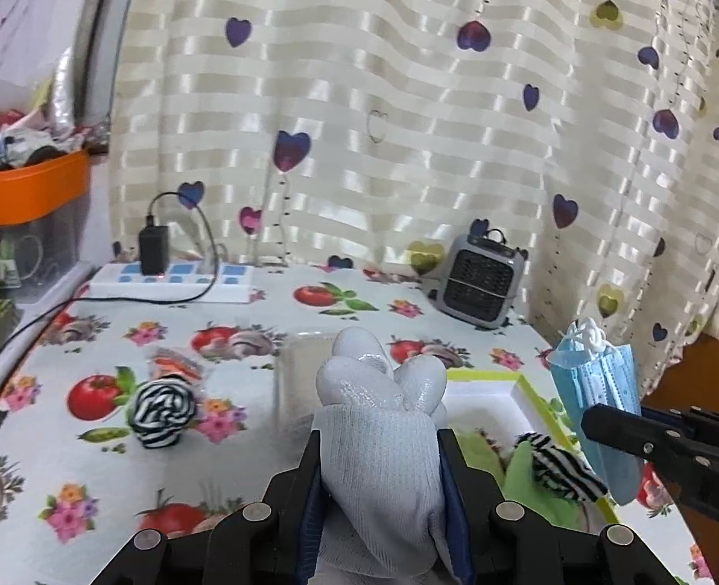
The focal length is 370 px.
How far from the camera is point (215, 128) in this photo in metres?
0.503

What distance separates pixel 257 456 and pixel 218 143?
0.456m

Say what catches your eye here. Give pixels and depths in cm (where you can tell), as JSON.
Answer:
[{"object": "small grey heater", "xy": [479, 282], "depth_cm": 54.8}, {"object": "green cloth", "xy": [524, 471], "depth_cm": 23.6}, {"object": "orange bin", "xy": [12, 194]}, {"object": "charger", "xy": [154, 250], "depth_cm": 47.4}, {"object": "grey work glove", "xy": [380, 417], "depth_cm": 9.4}]

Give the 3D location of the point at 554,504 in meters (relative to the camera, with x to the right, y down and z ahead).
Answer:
(0.150, 0.159, 0.222)

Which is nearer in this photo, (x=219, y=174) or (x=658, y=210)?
(x=219, y=174)

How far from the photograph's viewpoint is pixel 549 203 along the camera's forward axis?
0.646 meters

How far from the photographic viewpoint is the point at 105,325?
0.404m

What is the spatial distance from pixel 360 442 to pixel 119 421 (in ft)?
1.013

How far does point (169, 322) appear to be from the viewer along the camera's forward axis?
44.0 centimetres

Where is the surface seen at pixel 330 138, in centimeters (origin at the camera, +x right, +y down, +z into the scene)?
(-4.5, -23.4, 52.9)

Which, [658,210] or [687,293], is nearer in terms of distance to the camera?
[658,210]

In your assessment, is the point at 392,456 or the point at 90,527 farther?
the point at 90,527

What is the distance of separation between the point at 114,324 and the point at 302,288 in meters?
0.292

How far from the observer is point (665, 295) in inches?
28.24

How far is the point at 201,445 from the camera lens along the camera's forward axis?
28.5cm

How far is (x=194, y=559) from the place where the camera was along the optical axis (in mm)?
59

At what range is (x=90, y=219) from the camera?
0.546 metres

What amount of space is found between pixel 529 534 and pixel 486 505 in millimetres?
15
